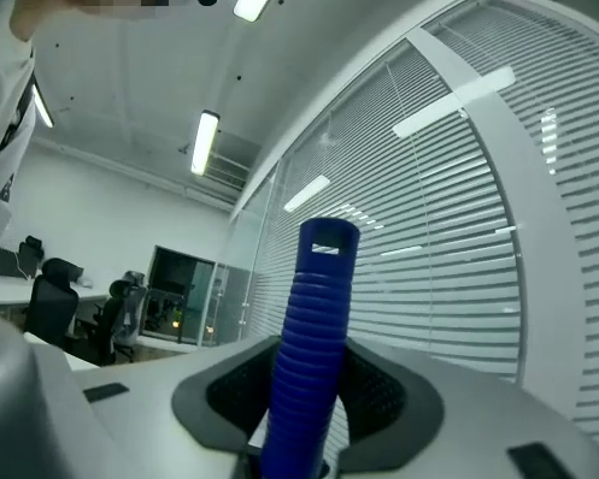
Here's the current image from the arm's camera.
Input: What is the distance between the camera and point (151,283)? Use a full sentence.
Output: From the lens, point (151,283) is about 289.3 cm away.
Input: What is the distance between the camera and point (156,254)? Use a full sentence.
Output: From the lens, point (156,254) is about 299.6 cm away.
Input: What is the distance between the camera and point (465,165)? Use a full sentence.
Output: From the lens, point (465,165) is about 26.8 cm away.
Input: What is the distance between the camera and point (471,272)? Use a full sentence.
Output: From the lens, point (471,272) is about 22.3 cm away.
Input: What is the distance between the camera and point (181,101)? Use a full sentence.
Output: From the lens, point (181,101) is about 210.1 cm away.
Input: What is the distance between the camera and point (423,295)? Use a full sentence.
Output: From the lens, point (423,295) is about 28.7 cm away.
